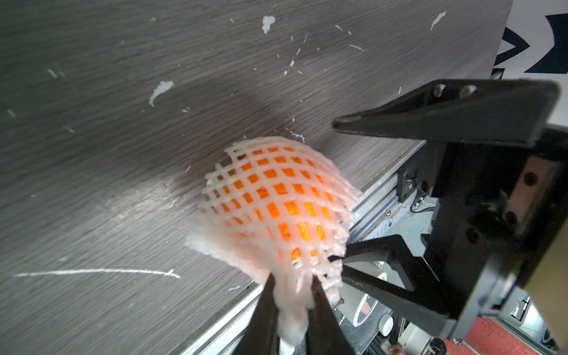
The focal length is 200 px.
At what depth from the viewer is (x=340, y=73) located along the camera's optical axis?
17.4 cm

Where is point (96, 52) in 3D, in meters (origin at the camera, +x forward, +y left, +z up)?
(0.087, 0.085, 0.049)

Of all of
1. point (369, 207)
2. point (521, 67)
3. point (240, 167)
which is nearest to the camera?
point (240, 167)

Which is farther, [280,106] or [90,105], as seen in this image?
[280,106]

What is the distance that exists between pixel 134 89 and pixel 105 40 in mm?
20

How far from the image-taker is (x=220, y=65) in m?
0.117

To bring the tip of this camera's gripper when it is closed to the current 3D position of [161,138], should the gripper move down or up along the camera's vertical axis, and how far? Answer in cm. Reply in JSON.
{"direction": "up", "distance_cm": 6.8}

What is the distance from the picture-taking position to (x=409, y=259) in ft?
0.477

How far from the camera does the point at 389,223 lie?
0.350 metres

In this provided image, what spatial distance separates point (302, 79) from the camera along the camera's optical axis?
15.4cm

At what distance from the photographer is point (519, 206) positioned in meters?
0.094

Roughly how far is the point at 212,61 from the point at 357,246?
155 mm

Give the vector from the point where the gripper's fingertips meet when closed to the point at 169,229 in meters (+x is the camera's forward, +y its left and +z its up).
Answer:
(0.037, 0.080, 0.014)

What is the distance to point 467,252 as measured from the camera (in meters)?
0.108

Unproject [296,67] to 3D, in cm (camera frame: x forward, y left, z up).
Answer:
(14.7, -0.6, 7.1)

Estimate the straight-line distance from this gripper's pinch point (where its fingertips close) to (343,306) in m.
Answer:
0.193

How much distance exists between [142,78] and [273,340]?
12.1 cm

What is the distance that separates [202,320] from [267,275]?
0.145 meters

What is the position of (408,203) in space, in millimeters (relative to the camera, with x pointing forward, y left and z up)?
(360, -217, -55)

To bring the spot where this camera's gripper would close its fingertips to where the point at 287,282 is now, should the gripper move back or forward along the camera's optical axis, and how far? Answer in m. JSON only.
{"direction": "back", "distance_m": 0.024}

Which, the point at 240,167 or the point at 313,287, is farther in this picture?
the point at 240,167

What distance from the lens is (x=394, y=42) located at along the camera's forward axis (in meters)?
0.202

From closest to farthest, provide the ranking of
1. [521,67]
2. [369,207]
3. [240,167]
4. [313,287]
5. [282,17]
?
1. [313,287]
2. [240,167]
3. [282,17]
4. [369,207]
5. [521,67]

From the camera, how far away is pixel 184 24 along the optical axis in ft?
0.332

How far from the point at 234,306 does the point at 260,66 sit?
0.204 metres

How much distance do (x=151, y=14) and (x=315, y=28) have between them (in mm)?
103
